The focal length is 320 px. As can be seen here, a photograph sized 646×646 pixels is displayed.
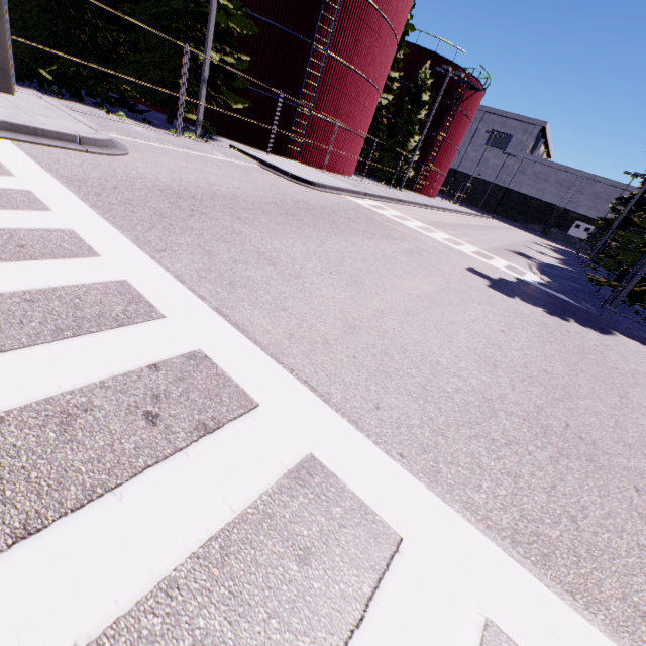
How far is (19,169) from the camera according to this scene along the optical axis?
5297 mm

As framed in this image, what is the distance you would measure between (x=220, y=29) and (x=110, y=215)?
14449 mm

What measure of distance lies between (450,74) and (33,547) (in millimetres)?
36568

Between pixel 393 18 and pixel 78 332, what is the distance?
27.1m

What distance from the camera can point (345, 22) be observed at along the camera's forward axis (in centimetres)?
1834

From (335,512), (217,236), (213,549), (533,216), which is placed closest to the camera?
(213,549)

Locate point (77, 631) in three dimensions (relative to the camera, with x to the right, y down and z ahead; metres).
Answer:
(-1.01, 1.27, 1.33)

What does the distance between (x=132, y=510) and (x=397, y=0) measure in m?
28.2

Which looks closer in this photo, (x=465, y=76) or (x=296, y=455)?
(x=296, y=455)

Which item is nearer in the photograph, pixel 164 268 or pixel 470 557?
pixel 470 557

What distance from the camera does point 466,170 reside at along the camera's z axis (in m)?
62.6

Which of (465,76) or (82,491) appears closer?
(82,491)

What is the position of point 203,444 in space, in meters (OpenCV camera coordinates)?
(-0.82, 0.83, 2.21)

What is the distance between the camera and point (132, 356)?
8.78ft

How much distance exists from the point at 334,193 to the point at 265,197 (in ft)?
21.5

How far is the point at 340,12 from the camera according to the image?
18.0 meters

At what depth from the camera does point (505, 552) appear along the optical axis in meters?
2.27

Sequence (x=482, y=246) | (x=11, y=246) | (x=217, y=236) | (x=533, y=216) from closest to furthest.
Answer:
(x=11, y=246) → (x=217, y=236) → (x=482, y=246) → (x=533, y=216)

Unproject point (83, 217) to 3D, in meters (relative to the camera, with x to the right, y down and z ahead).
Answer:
(-3.38, -1.49, 4.55)

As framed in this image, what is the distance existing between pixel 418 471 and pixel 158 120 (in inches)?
783

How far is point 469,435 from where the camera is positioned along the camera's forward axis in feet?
10.6

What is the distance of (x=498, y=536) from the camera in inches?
92.9

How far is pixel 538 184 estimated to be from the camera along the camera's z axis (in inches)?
2232
